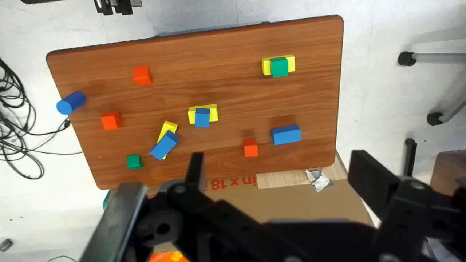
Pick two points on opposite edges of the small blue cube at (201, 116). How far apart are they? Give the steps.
Physical span ~ 3.8 cm
Endpoints: (201, 127), (202, 108)
Span in the image = sqrt((202 - 201)**2 + (127 - 108)**2) = 19 px
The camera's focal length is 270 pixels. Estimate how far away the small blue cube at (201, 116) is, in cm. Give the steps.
Distance from the camera = focal length * physical span / span in the image = 270 * 3.8 / 19 = 54.0 cm
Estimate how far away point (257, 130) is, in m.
0.605
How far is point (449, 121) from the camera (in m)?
1.333
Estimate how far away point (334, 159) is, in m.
0.640
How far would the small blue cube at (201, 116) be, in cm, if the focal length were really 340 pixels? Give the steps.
Distance from the camera = focal length * physical span / span in the image = 340 * 3.8 / 19 = 68.0 cm
